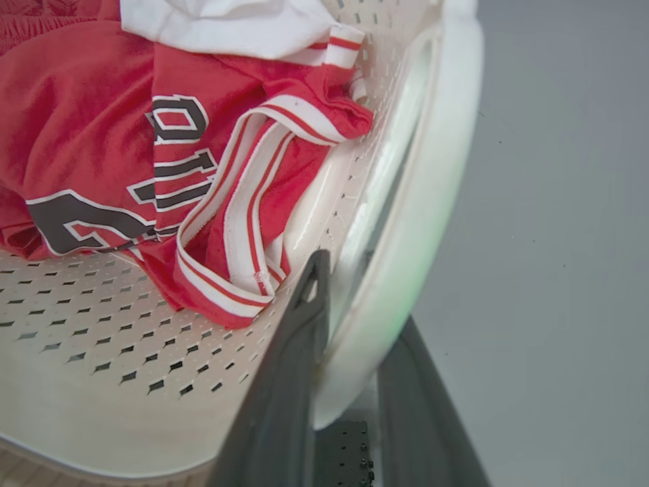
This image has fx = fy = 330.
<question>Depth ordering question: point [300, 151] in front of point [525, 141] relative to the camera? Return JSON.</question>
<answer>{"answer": true}</answer>
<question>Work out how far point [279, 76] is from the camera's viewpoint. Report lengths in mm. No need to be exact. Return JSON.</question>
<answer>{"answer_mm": 219}</answer>
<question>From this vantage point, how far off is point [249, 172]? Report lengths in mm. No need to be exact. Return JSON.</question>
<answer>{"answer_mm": 221}</answer>
